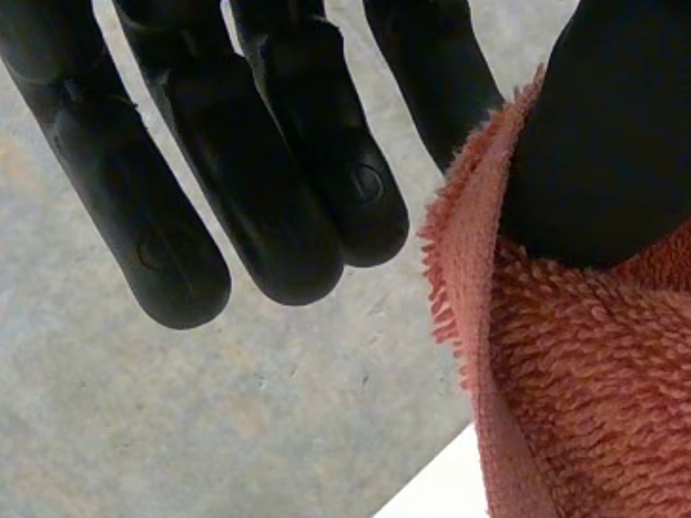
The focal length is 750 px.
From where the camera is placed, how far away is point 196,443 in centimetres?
65.2

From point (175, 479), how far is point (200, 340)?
125 mm

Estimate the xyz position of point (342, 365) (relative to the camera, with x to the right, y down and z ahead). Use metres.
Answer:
(-0.002, 0.097, 0.672)

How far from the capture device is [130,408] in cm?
64.2

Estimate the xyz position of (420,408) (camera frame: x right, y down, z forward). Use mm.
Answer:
(70, 140, 684)

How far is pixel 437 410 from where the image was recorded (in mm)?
687

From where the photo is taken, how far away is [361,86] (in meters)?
0.671

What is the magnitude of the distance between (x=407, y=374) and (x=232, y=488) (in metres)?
0.188

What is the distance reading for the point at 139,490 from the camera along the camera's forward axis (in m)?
0.644

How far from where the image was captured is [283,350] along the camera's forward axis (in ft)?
2.176

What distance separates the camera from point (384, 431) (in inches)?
26.73

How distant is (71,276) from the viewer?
63.3 centimetres

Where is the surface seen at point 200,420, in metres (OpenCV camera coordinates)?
(-0.127, 0.142, 0.652)

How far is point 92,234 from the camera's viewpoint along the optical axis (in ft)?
2.086
